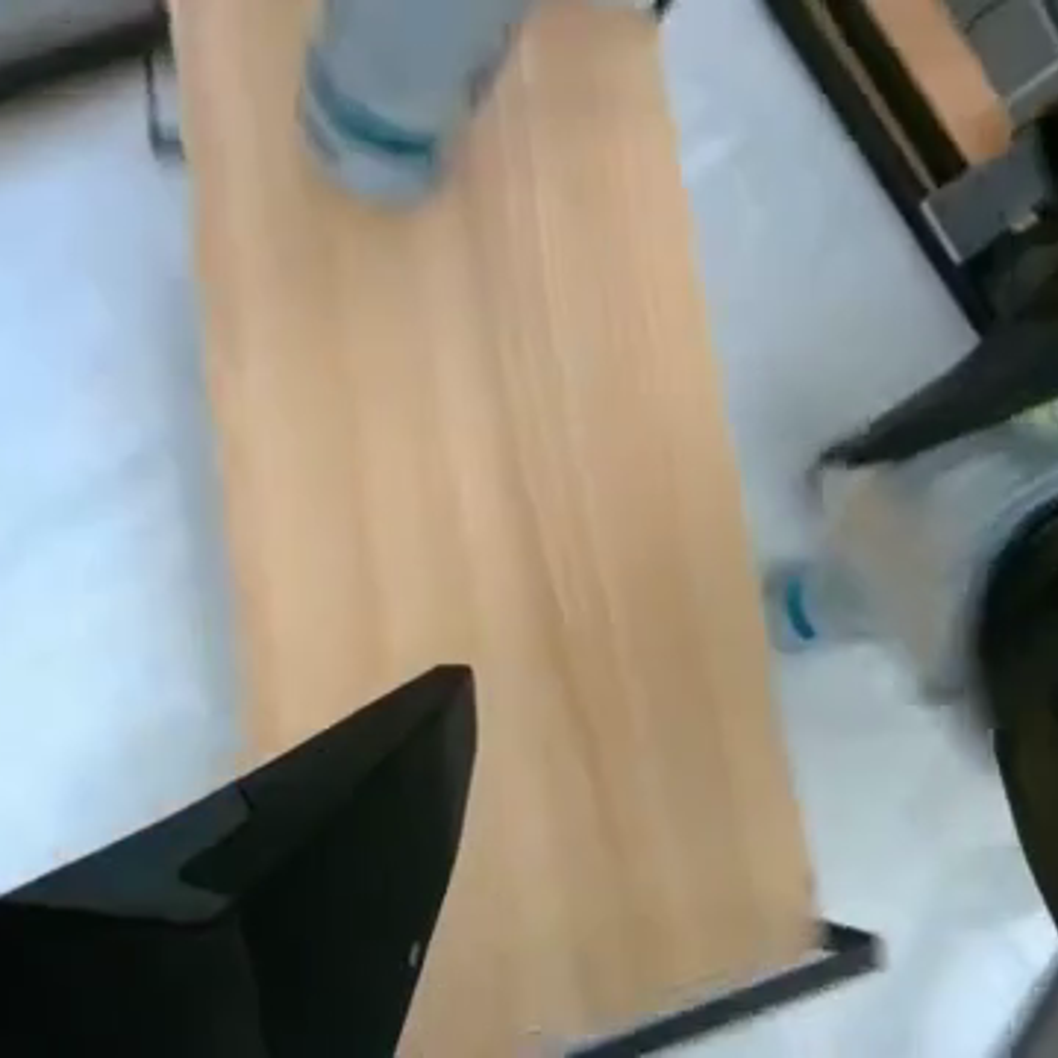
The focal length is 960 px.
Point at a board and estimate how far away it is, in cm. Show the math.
Position in the image: (492, 530)
Endpoints: (229, 551), (732, 459)
Span in pixels = sqrt((732 - 229)^2 + (551 - 459)^2) = 511 px
Physical span ≈ 19.0 cm
Depth = focal length * physical span / span in pixels = 960 * 19.0 / 511 = 35.7 cm
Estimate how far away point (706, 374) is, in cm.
38.9
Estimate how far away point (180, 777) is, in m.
0.406
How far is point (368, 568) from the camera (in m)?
0.313
